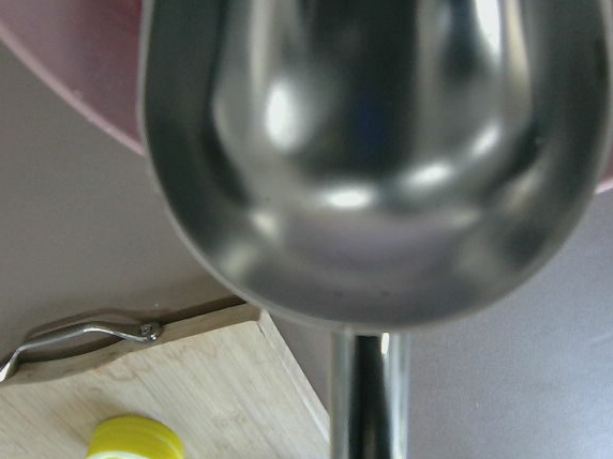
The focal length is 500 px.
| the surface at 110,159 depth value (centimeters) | 23 |
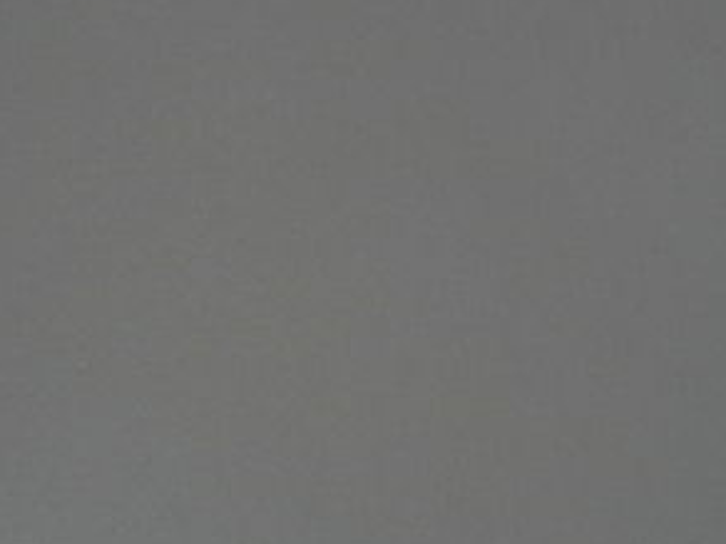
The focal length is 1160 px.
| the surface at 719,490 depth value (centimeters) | 35 |
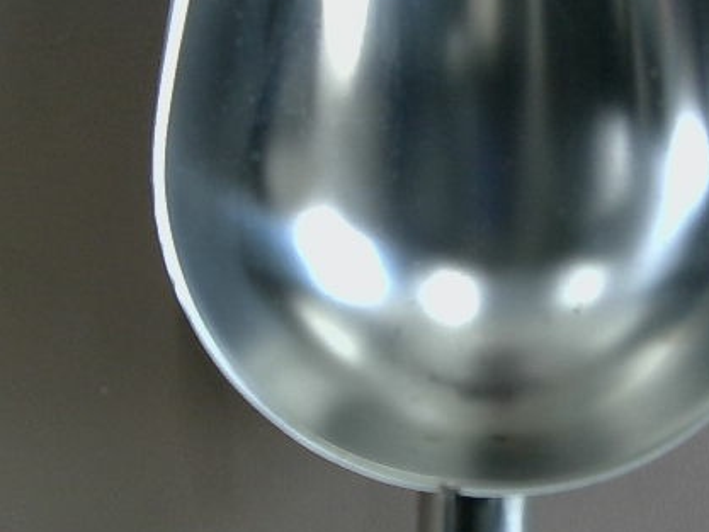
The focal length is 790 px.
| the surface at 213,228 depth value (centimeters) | 13 |
